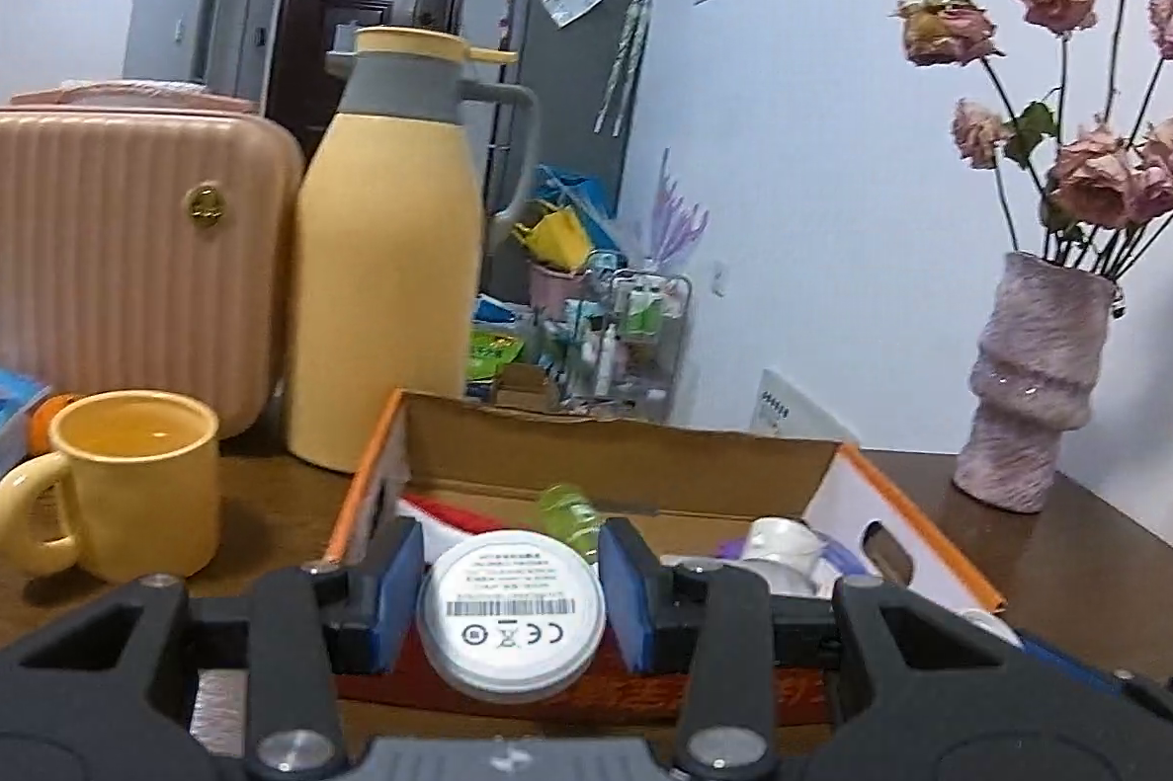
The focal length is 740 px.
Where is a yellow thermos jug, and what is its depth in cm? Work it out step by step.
Location: (383, 269)
Opposite edges: (294, 231), (480, 271)
Size in the image = sqrt((480 - 294)^2 + (271 - 231)^2) = 190 px
Real size ≈ 13.4 cm
Distance = focal length * real size / size in the image = 740 * 13.4 / 190 = 52.2 cm
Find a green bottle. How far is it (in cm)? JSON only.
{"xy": [568, 507], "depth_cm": 44.4}
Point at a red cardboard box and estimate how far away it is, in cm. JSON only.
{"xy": [617, 461], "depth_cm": 50.7}
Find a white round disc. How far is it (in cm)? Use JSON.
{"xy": [509, 619], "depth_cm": 13.8}
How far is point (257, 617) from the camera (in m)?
0.086
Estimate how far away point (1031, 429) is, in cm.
56.6
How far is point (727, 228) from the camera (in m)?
1.929
